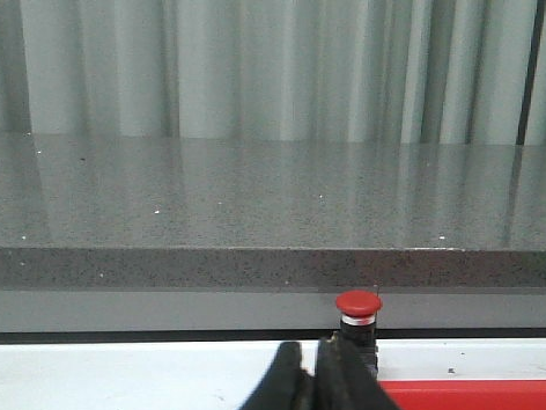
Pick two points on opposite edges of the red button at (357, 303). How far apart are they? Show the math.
Physical size ≈ 3.7 cm
Edges: (336, 303), (382, 303)
Size in the image = 382 - 336 = 46 px
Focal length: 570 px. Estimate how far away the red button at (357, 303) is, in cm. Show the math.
Distance from the camera = focal length · physical size / size in the image = 570 · 3.7 / 46 = 45.8 cm
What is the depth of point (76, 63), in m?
0.976
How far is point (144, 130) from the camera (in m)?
1.019
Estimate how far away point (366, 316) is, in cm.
45.5
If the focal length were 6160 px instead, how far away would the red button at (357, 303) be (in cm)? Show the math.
Distance from the camera = focal length · physical size / size in the image = 6160 · 3.7 / 46 = 495.5 cm
